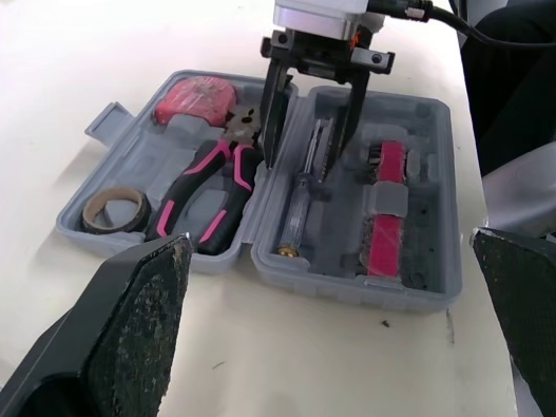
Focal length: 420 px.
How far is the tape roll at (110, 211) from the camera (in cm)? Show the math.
Physical size ≈ 4.3 cm
Endpoints: (82, 211), (150, 211)
Size in the image = 150 - 82 = 68 px
Distance = focal length · physical size / size in the image = 420 · 4.3 / 68 = 26.6 cm
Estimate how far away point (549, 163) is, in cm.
40.7
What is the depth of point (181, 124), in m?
0.327
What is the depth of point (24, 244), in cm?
25.4
